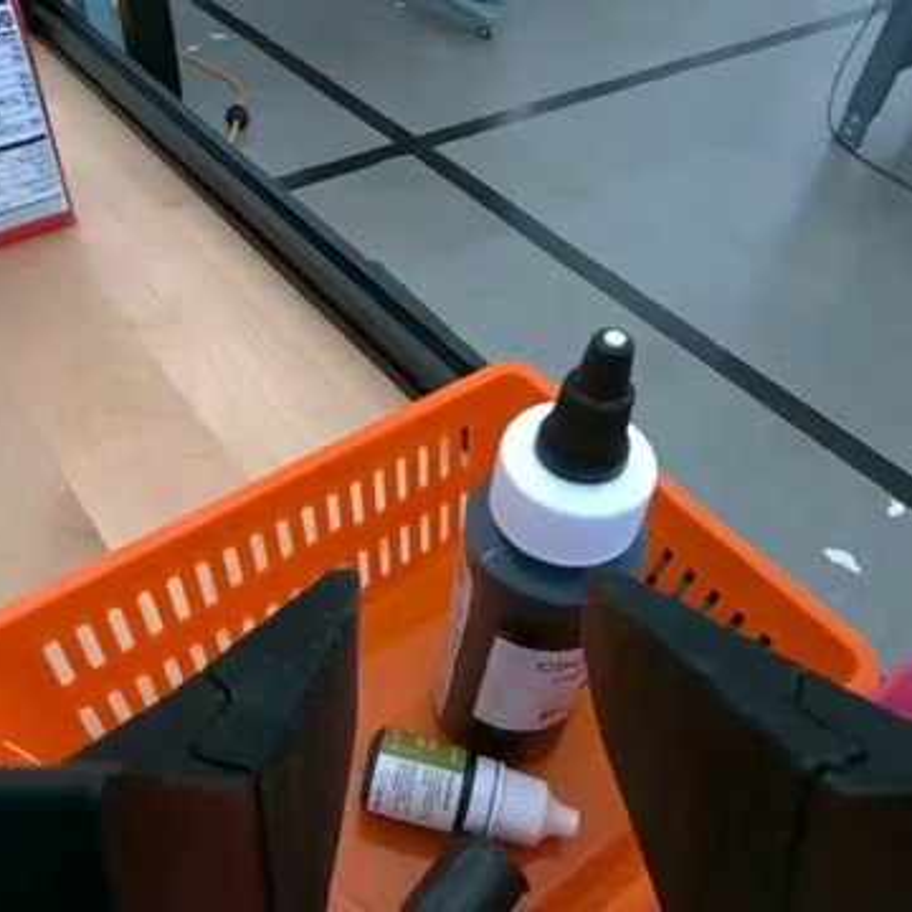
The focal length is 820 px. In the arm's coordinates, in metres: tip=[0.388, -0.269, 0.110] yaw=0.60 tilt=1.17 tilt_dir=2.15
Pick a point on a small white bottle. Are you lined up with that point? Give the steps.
Small white bottle: at (459, 786)
Going straight down, the gripper lands at: (421, 862)
Gap right in the image ~ 0.009 m
Gap up in the image ~ 0.013 m
Image right, in the arm's axes = (cos(yaw), sin(yaw)) = (cos(0.60), sin(0.60)) = (0.825, 0.565)
Image up, in the arm's axes = (-sin(yaw), cos(yaw)) = (-0.565, 0.825)
Move = gap right * image right + gap up * image up = 0.009 * (0.825, 0.565) + 0.013 * (-0.565, 0.825) = (0.000, 0.016) m
Target = tip + move = (0.388, -0.269) + (0.000, 0.016) = (0.388, -0.253) m
Distance to move = sqrt(0.000**2 + 0.016**2) = 0.016 m
Lined up (within 0.02 m)? 0.016 < 0.02, so yes
